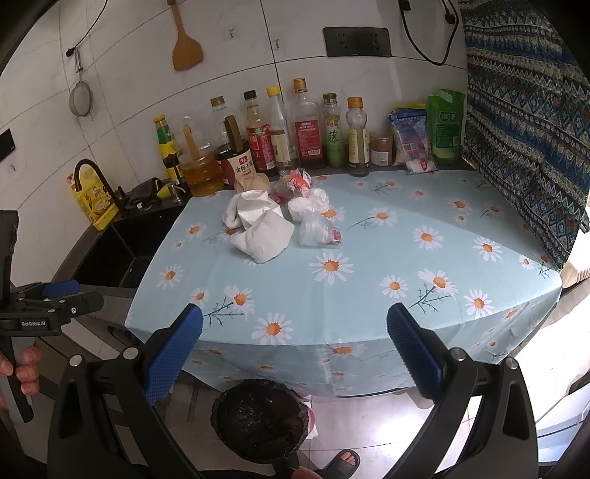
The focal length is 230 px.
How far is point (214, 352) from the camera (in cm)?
32.6
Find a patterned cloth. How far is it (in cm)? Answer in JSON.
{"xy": [439, 243], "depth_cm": 33.5}
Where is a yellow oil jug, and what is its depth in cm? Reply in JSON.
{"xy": [101, 200], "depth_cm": 61.5}
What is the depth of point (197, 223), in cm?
51.1
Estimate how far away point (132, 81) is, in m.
0.435
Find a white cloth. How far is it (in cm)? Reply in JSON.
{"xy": [269, 235], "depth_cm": 36.3}
